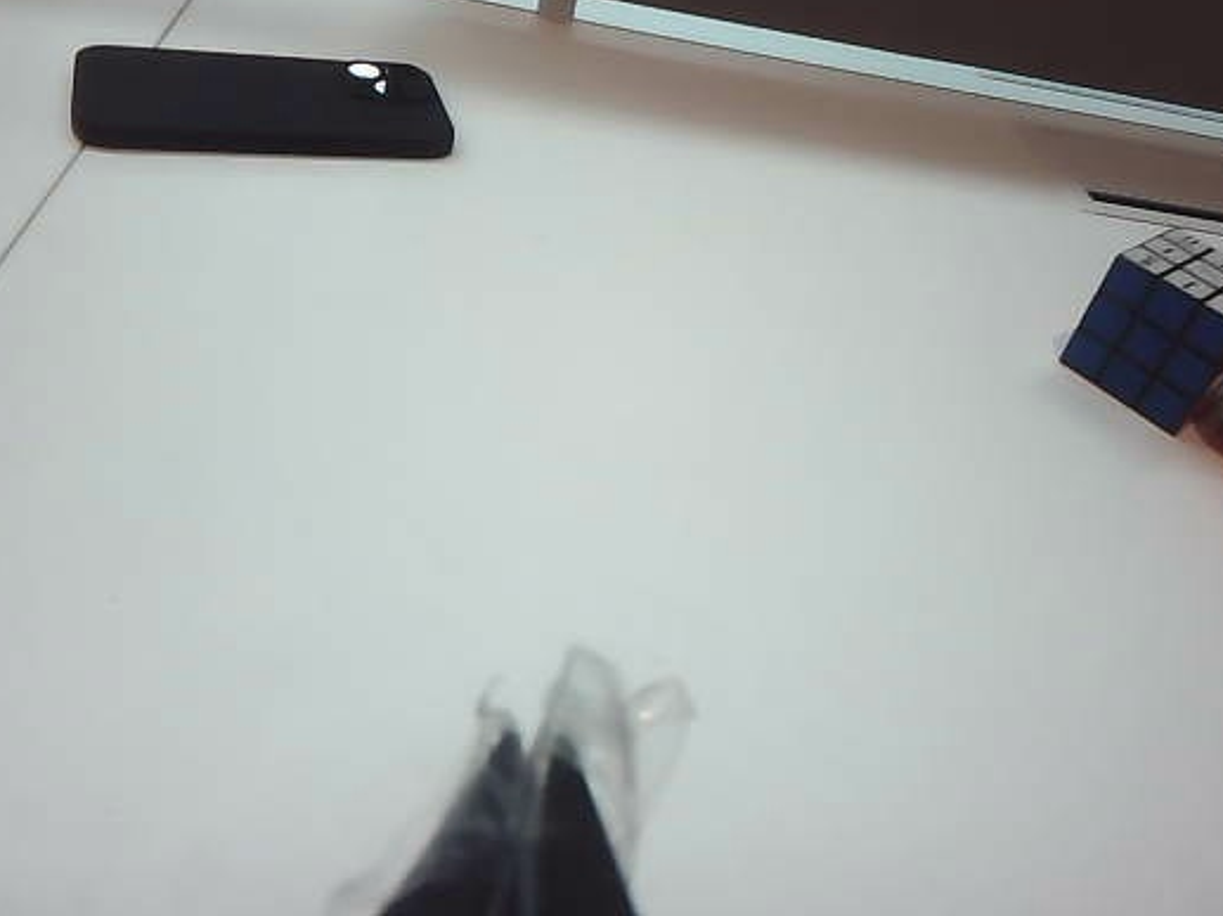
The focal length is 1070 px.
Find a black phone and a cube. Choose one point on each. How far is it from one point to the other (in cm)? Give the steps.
Black phone: at (138, 98), depth ~ 47.2 cm
Cube: at (1174, 313), depth ~ 43.8 cm
Difference in the image plane ~ 44.6 cm
Depth difference = 47.2 - 43.8 = 3.4 cm
Distance = sqrt(difference in the image plane**2 + depth difference**2) = sqrt(44.6**2 + 3.4**2) = 44.7 cm
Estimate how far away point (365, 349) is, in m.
0.39
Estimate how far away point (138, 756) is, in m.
0.25
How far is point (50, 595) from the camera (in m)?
0.28
